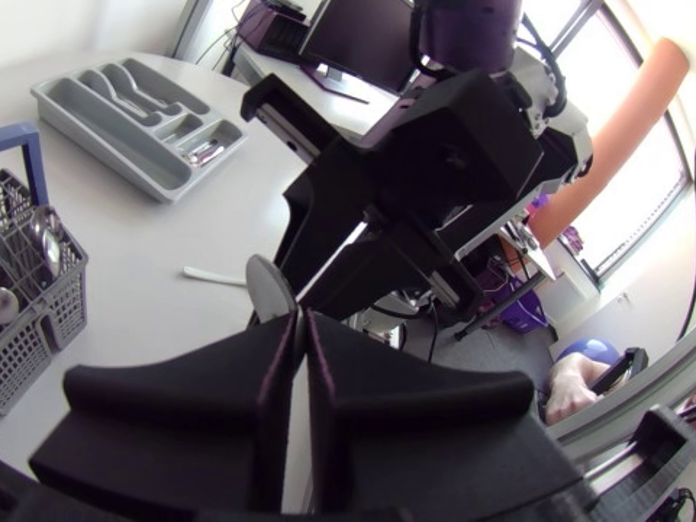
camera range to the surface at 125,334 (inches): 11.3
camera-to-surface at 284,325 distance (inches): 3.5
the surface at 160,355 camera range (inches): 11.8
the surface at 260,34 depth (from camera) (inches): 41.4
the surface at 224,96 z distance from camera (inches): 28.7
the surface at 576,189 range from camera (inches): 70.1
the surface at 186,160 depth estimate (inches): 19.3
